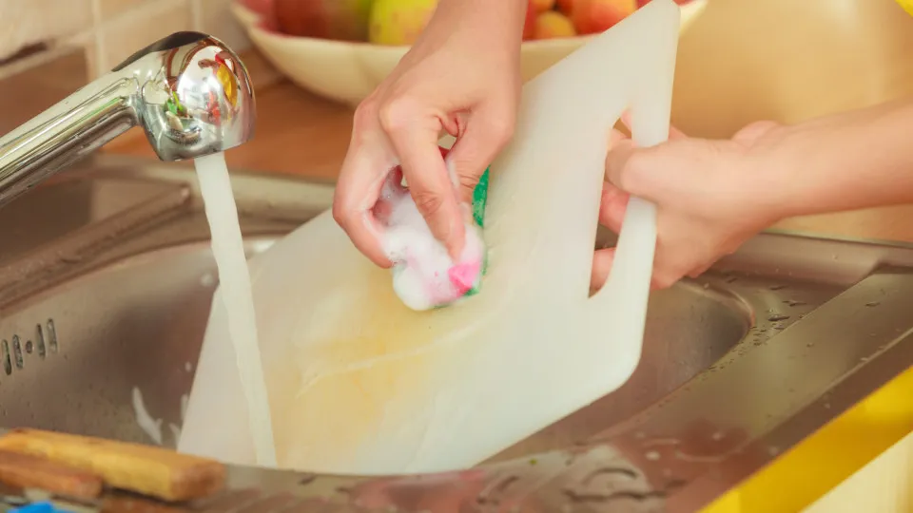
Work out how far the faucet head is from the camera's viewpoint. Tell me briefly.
Roughly 960 mm from the viewpoint.
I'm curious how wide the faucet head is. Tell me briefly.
58 mm or so.
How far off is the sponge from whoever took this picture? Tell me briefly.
Looks like 1142 mm.
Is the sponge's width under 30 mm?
No
